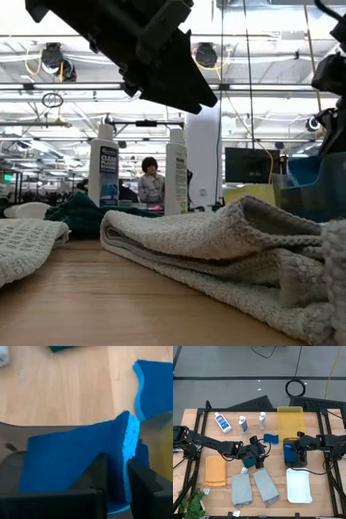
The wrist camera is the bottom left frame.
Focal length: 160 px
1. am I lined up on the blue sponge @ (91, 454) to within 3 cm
yes
